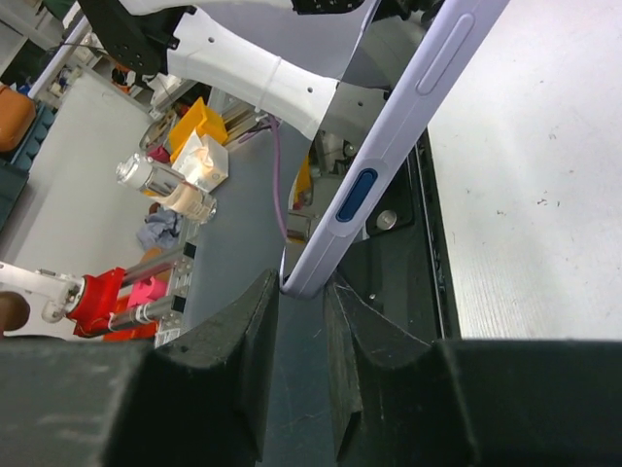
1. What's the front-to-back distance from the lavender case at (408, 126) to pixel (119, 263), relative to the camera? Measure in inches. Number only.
96.9
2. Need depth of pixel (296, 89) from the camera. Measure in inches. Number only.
17.2
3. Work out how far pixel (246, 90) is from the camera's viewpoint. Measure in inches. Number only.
17.3
